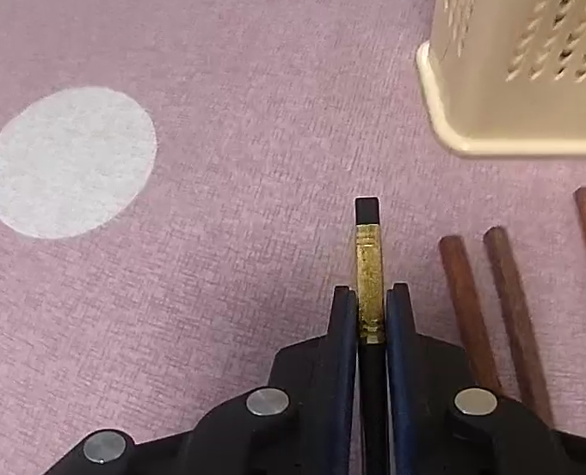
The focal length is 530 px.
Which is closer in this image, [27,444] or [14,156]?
[27,444]

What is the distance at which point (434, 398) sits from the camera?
0.276ft

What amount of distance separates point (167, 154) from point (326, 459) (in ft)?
0.428

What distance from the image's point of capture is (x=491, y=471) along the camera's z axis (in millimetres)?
69

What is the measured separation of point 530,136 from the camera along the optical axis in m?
0.173

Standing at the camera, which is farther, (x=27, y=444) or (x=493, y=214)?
(x=493, y=214)

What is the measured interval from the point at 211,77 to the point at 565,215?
0.143m

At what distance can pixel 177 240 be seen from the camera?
162 millimetres

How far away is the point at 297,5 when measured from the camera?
225 mm

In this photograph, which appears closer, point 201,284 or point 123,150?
point 201,284

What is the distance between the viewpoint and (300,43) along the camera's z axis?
0.691 ft

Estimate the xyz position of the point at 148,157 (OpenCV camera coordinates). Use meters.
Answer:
(-0.051, -0.027, 0.179)

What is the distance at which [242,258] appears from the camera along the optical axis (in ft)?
0.523

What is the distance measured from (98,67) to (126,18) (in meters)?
0.034

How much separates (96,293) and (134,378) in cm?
3.0

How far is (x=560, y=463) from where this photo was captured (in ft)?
0.210

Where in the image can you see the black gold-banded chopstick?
(368,268)

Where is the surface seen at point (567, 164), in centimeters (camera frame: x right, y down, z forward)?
(10.2, -2.6, 17.7)
